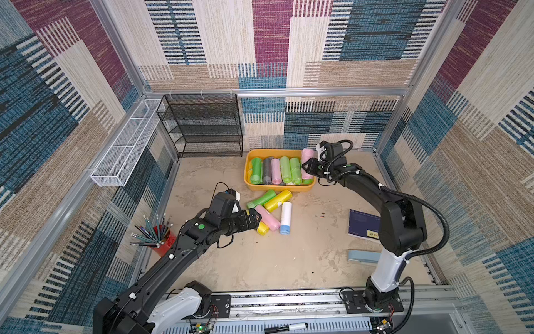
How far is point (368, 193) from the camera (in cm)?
59.5
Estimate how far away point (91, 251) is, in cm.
67.4
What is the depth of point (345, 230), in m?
0.93
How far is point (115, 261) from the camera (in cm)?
77.7
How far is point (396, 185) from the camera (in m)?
1.11
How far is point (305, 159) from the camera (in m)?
0.93
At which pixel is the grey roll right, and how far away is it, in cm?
(267, 161), 107.9 cm
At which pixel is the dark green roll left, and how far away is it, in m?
(256, 162), 1.087 m
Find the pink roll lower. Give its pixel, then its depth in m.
(276, 174), 1.037 m
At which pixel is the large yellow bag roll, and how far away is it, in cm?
(249, 164), 111.3 cm
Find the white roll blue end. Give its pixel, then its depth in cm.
(285, 230), 89.6 cm
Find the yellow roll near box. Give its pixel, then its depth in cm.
(284, 196), 100.4 cm
